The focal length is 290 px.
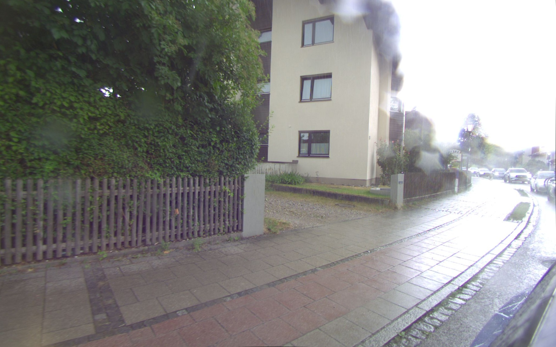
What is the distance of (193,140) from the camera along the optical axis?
4.83 meters

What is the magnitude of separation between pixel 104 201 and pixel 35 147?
3.29 feet

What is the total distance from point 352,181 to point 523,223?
7.37 metres

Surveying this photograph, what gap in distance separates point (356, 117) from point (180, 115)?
37.4ft

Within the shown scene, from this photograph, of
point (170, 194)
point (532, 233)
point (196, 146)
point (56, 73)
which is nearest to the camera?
point (56, 73)

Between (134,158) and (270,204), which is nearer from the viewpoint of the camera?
(134,158)

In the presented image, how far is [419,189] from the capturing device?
1097 centimetres

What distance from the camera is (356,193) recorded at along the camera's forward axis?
415 inches

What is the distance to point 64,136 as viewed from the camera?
367cm

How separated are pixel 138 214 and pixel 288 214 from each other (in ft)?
13.2

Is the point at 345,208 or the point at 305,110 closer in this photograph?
the point at 345,208

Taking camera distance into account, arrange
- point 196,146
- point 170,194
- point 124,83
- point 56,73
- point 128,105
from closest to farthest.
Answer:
point 56,73 → point 124,83 → point 128,105 → point 170,194 → point 196,146

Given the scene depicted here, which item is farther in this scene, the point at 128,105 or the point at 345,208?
the point at 345,208

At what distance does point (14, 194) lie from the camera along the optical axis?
3.33 meters

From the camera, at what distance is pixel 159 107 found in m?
4.70

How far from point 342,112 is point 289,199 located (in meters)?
6.58

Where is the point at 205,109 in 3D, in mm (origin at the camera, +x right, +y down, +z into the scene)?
(-1215, -1029, 5052)

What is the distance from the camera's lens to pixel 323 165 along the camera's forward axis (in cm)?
1529

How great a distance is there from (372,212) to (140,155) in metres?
6.63

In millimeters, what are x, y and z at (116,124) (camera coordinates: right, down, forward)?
(-2252, -623, 4098)

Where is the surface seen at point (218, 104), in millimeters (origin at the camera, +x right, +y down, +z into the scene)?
(-1039, -1189, 5382)

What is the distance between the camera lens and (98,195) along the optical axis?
4.00m

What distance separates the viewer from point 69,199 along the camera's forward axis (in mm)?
3692
